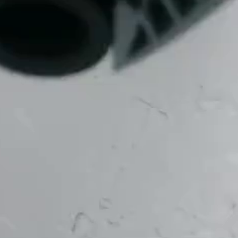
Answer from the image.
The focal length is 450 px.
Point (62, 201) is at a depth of 29cm.
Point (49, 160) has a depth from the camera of 29cm.
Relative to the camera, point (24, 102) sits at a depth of 30cm.
